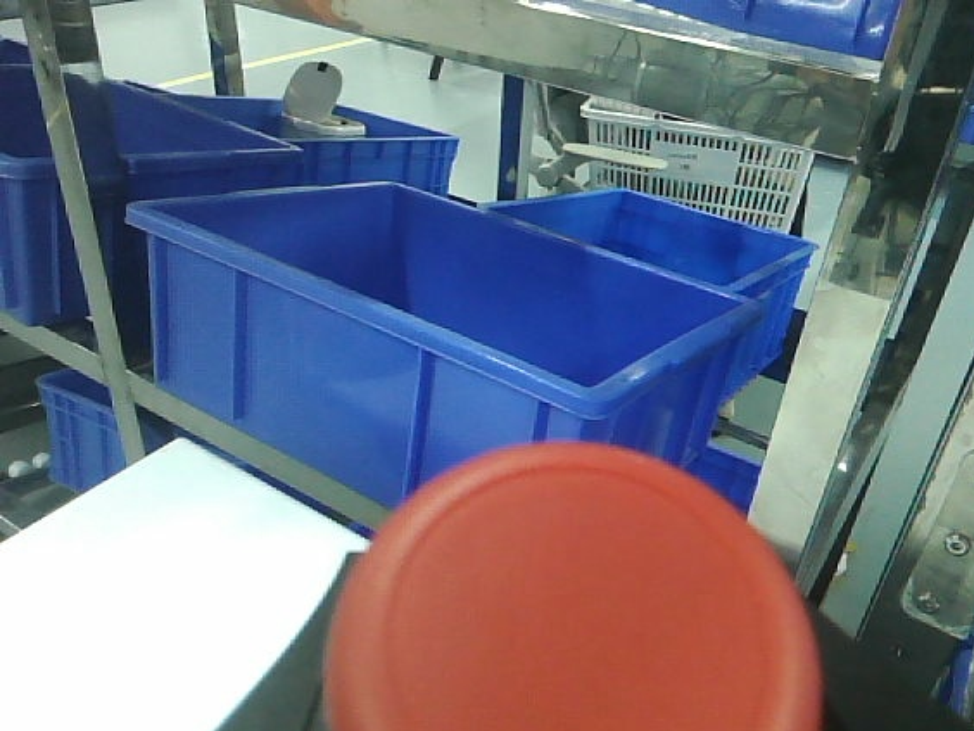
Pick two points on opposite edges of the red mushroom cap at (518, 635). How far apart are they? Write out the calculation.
Physical size ≈ 4.3 cm
Edges: (330, 635), (814, 635)
Size in the image = 814 − 330 = 484 px
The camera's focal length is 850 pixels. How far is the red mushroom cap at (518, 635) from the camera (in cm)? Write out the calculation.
Distance from the camera = focal length × physical size / size in the image = 850 × 4.3 / 484 = 7.6 cm
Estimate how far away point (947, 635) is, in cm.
50.6
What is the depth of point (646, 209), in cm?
125.4
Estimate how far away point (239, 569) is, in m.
0.553
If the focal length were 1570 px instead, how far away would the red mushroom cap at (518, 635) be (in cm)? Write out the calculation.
Distance from the camera = focal length × physical size / size in the image = 1570 × 4.3 / 484 = 13.9 cm
